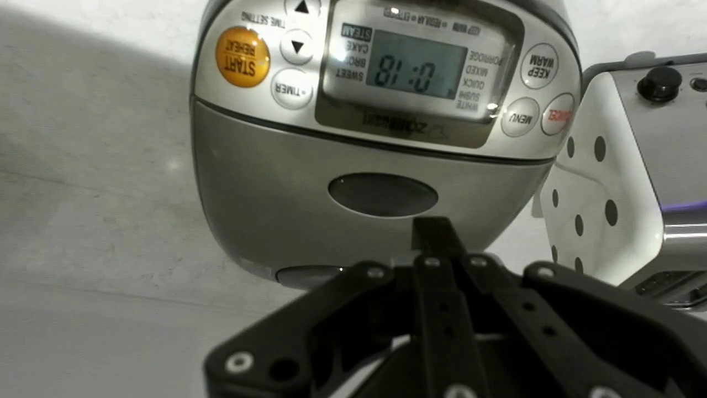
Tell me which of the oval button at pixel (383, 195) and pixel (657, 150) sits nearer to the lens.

oval button at pixel (383, 195)

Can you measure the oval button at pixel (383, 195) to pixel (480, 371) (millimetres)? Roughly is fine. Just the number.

152

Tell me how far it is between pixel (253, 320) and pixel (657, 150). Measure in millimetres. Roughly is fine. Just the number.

587

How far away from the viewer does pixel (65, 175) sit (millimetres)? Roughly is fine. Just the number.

586

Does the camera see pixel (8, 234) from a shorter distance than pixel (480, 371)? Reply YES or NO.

NO

